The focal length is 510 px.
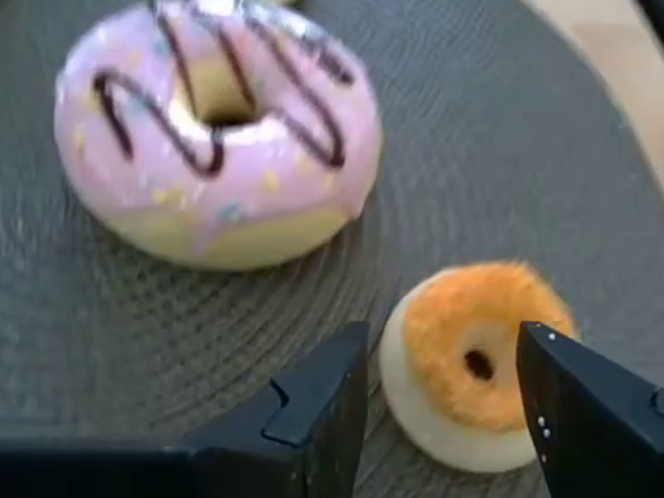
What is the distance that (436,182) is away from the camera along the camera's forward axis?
6.39 inches

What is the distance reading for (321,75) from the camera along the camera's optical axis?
13.7cm

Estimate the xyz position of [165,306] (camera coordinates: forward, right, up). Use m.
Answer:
(0.131, -0.041, -0.014)

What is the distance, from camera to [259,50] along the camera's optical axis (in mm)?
139

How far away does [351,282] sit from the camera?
141mm

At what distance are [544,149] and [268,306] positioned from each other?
0.114m

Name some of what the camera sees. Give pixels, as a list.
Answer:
- small orange-iced ring donut (479, 354)

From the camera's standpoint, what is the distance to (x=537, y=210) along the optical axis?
0.533ft

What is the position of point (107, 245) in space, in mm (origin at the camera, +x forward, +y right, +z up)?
(137, -57, 1)

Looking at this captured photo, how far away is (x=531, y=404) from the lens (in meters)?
0.091

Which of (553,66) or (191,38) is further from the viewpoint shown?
(553,66)

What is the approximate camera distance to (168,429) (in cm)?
11.7

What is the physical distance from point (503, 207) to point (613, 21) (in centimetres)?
13.6

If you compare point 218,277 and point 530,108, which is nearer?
point 218,277

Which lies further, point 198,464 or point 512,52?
point 512,52

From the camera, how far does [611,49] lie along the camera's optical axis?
0.214 meters

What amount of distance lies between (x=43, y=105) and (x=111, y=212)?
0.217 feet

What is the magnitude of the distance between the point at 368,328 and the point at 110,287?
0.214ft
